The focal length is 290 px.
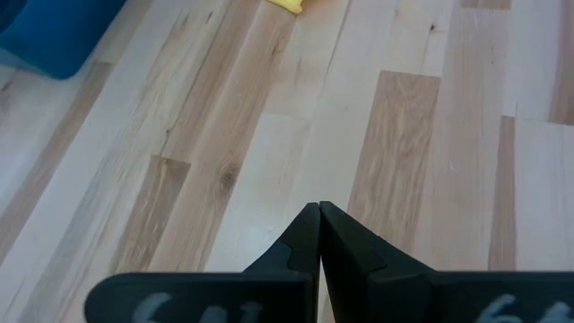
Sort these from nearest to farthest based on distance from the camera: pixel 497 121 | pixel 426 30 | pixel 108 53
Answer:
pixel 497 121, pixel 426 30, pixel 108 53

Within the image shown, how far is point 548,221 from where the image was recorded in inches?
6.98

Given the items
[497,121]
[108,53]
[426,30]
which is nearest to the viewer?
[497,121]

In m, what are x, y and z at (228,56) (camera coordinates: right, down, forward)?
(-0.058, -0.101, 0.273)

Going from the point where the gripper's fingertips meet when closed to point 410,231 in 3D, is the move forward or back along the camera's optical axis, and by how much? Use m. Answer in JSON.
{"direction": "forward", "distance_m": 0.081}

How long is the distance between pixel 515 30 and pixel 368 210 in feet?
0.615

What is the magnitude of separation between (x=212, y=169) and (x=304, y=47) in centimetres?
13.5

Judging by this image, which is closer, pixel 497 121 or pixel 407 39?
pixel 497 121

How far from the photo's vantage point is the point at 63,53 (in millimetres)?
287

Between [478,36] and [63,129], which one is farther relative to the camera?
[63,129]

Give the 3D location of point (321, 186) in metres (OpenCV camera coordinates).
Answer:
(0.023, 0.016, 0.212)

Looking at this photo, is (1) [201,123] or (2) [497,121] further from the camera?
(1) [201,123]

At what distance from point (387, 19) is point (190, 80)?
0.186 m

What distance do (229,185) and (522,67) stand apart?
239 millimetres

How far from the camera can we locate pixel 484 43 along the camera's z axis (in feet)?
0.747

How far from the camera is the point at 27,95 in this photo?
0.308 metres

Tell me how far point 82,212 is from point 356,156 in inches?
9.11

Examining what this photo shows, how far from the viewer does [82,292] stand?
0.716 ft

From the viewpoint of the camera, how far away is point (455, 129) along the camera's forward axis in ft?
0.684

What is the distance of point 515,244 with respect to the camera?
17.6 centimetres

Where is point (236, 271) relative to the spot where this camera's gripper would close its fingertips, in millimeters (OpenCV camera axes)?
(-47, 56, 93)

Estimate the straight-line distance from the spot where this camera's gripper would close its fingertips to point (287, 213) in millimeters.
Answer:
102

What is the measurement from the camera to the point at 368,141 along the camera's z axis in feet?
0.714

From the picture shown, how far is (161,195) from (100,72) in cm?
16.5

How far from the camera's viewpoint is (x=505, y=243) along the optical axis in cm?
17.8

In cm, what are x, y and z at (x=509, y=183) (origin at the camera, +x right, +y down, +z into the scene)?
(14.5, 1.3, 18.9)

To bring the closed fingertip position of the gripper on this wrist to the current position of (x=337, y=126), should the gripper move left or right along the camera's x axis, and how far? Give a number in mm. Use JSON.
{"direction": "right", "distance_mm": 27}
